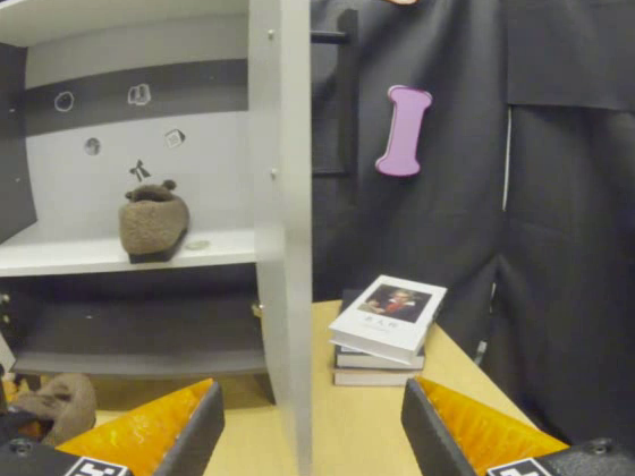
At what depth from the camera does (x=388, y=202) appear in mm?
1022

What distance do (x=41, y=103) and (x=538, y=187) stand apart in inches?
50.49

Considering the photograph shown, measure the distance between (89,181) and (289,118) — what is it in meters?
0.635

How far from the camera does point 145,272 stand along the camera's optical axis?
0.695 meters

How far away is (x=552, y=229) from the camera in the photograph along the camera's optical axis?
0.868 meters

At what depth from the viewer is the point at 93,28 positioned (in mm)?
485

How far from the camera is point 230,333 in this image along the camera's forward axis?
1.856ft

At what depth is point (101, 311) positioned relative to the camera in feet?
1.990

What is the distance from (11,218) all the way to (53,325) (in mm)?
250

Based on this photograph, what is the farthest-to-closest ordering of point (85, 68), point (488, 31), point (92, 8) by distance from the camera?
point (488, 31), point (85, 68), point (92, 8)

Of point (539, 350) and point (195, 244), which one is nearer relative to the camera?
point (195, 244)

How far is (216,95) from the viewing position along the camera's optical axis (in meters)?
0.634

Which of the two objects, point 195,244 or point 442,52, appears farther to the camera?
point 442,52

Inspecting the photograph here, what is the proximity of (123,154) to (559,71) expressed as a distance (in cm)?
109.9

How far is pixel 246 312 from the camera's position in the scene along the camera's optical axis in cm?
63.7

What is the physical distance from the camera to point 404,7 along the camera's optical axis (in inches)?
33.34

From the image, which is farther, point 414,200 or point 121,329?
point 414,200

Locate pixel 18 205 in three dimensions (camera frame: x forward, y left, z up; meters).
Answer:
(0.524, 0.589, 0.078)

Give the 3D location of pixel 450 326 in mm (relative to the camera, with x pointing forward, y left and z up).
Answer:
(1192, -481, -360)

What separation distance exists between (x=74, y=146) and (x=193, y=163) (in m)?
0.266

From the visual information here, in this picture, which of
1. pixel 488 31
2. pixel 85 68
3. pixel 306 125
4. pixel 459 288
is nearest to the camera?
pixel 306 125

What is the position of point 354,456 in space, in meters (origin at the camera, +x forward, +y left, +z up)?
(0.439, -0.057, -0.366)

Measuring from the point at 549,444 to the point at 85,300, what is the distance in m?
0.802
